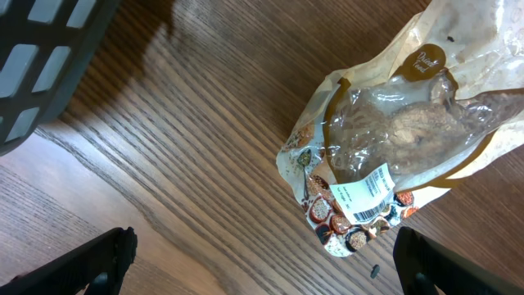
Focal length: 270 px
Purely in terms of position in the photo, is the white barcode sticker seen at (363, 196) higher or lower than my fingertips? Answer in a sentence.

In the photo, the white barcode sticker seen at (363, 196) appears higher than the fingertips.

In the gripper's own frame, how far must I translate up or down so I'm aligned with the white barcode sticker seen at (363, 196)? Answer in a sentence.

For the arm to point straight at the white barcode sticker seen at (363, 196), its up/down shift in the gripper's own frame is 3.3 centimetres down.

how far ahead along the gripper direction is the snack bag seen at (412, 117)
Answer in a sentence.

The forward offset of the snack bag seen at (412, 117) from the gripper's fingertips along the tool axis is 7.6 centimetres.

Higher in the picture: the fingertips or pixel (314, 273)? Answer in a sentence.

The fingertips are higher in the picture.

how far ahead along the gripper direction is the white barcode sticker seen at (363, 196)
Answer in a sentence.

The forward offset of the white barcode sticker seen at (363, 196) from the gripper's fingertips along the tool axis is 7.2 centimetres.

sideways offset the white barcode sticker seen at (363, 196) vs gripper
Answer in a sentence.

In the left-right direction, the white barcode sticker seen at (363, 196) is displaced from the claw by 6.6 centimetres right.

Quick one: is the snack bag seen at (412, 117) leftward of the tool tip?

no

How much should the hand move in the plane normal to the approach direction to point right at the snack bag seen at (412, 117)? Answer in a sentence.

The in-plane displacement from the gripper axis to the snack bag seen at (412, 117) amounts to 8.7 centimetres right and 2.0 centimetres up.

